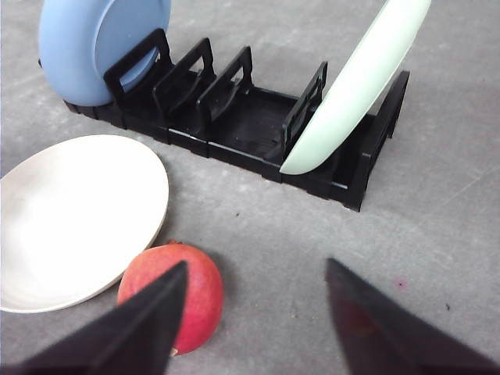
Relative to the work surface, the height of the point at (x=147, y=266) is 6.9cm.
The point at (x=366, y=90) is 14.4cm above the work surface.
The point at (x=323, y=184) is 2.0cm above the work surface.
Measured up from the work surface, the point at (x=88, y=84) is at 7.6cm.
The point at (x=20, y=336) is 0.0cm above the work surface.
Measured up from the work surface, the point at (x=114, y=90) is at 5.6cm.
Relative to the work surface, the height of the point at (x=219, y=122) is 1.6cm.
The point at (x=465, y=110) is 0.0cm above the work surface.
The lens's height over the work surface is 29.4cm.
